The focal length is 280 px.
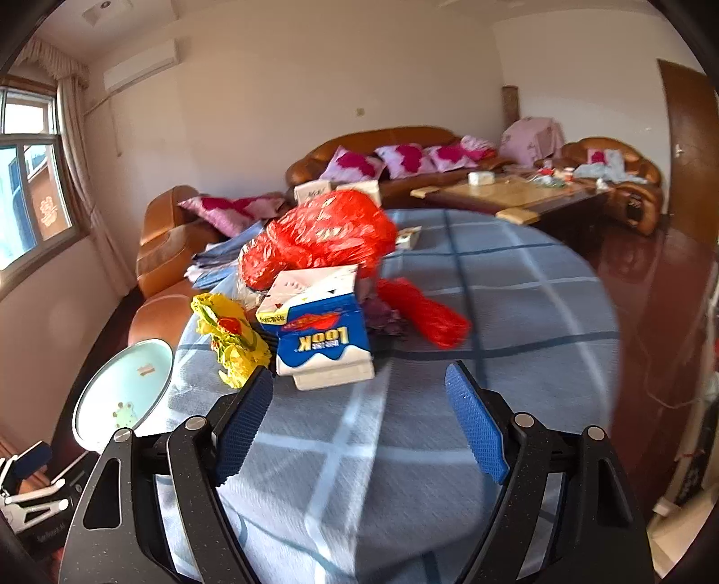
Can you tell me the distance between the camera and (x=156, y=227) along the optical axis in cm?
123.7

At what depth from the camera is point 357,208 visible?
0.209 meters

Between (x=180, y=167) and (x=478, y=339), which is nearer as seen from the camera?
(x=478, y=339)

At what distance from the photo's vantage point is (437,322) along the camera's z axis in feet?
0.773

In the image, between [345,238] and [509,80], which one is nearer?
[345,238]

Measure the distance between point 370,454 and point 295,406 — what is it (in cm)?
8.0

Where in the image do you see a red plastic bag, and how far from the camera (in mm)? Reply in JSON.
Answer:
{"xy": [324, 238], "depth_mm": 226}

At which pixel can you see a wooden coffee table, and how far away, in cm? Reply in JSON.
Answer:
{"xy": [517, 192], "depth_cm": 121.3}

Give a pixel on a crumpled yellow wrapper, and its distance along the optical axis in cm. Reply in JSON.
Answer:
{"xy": [231, 341], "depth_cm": 22.5}

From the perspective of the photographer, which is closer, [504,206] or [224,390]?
[224,390]

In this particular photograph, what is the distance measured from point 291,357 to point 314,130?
9.342 feet

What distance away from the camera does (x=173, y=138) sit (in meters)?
1.896

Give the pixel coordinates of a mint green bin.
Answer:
(121, 397)

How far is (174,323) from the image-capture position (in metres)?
0.877

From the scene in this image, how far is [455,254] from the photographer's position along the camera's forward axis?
1.270ft

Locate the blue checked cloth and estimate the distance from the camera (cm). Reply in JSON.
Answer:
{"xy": [517, 324], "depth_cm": 23.8}

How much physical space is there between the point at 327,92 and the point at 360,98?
37.2 cm

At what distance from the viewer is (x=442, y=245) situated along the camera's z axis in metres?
0.418

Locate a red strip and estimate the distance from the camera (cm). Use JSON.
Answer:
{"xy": [425, 316], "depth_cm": 24.6}

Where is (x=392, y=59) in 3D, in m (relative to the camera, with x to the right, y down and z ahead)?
(0.426, -2.689, 2.309)

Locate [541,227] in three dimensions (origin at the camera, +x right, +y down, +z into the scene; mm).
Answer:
(786, -283, 959)

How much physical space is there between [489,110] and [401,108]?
1.546 metres

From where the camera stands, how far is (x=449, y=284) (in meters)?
0.326
